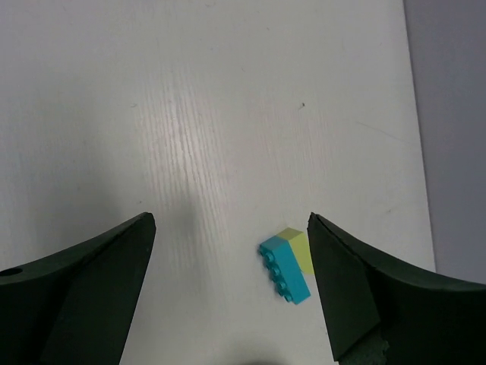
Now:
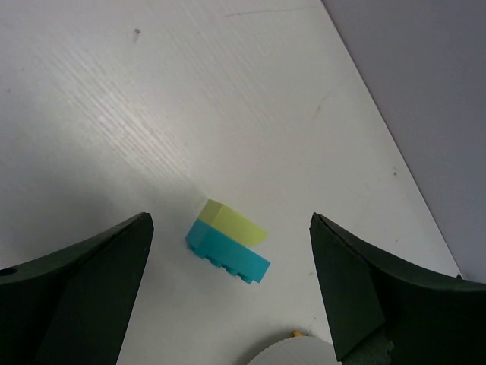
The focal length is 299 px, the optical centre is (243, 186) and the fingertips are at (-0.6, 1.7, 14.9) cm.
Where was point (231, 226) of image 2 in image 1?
[301, 252]
